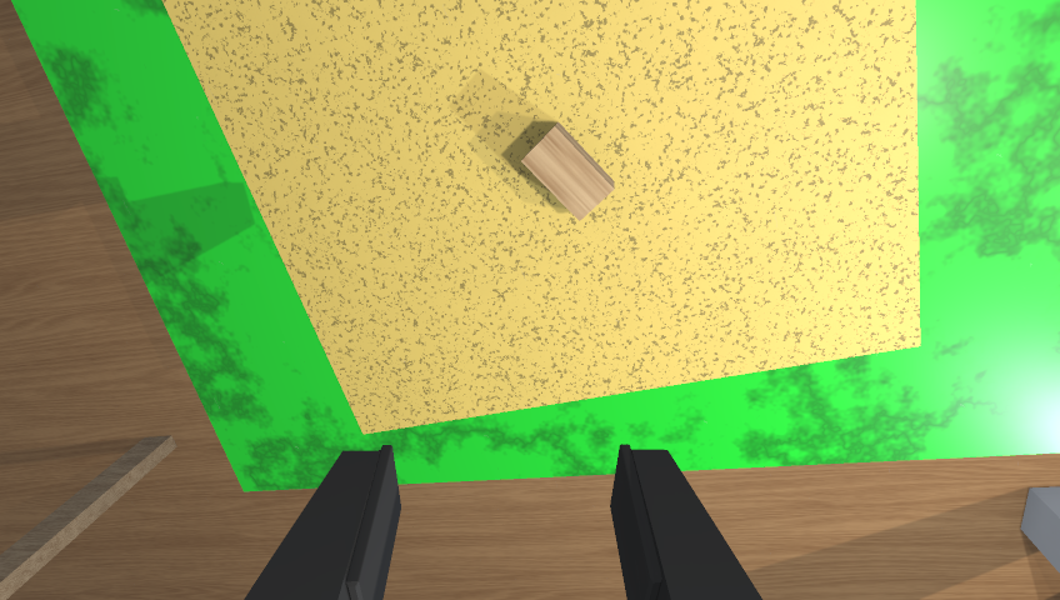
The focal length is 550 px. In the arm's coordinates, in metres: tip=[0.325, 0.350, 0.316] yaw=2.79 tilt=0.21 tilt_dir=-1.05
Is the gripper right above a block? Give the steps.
Block: pixel (569, 171)
Spot straight below the gripper: (577, 188)
Offset right in the picture ≈ -0.006 m
Offset up in the picture ≈ 0.010 m
Picture right, in the arm's axes = (cos(yaw), sin(yaw)) = (cos(2.79), sin(2.79)) = (-0.939, 0.344)
Picture up, in the arm's axes = (-sin(yaw), cos(yaw)) = (-0.344, -0.939)
Move = offset right * picture right + offset up * picture up = -0.006 * (-0.939, 0.344) + 0.010 * (-0.344, -0.939) = (0.002, -0.011) m
New position = tip + move = (0.325, 0.350) + (0.002, -0.011) = (0.327, 0.339) m
Distance to move = sqrt(0.002^2 + (-0.011)^2) = 0.011 m
Lined up (within 0.02 m)? 0.011 < 0.02, so yes
